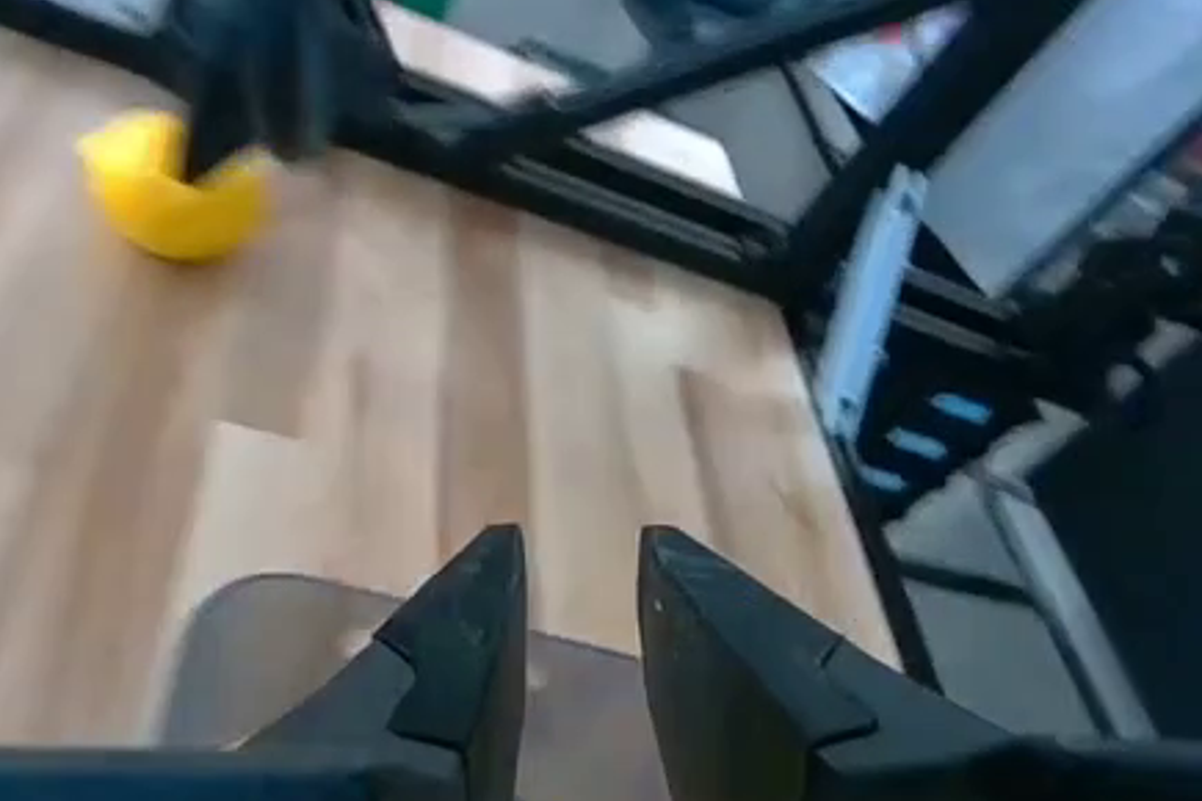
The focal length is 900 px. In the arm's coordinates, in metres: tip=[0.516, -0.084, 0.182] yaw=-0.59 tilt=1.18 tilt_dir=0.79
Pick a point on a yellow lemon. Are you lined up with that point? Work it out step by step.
Yellow lemon: pixel (186, 219)
Spot straight below the gripper: below the picture
Error right in the picture ≈ -0.086 m
Error up in the picture ≈ 0.243 m
Picture right, in the arm's axes = (cos(yaw), sin(yaw)) = (cos(-0.59), sin(-0.59)) = (0.831, -0.556)
Picture up, in the arm's axes = (-sin(yaw), cos(yaw)) = (0.556, 0.831)
Move = error right · picture right + error up · picture up = -0.086 · (0.831, -0.556) + 0.243 · (0.556, 0.831) = (0.064, 0.250) m
Goal = tip + move = (0.516, -0.084) + (0.064, 0.250) = (0.580, 0.166) m
Length of the move = √(0.064² + 0.250²) = 0.258 m
Lined up (within 0.02 m)? 0.258 ≥ 0.02, so no
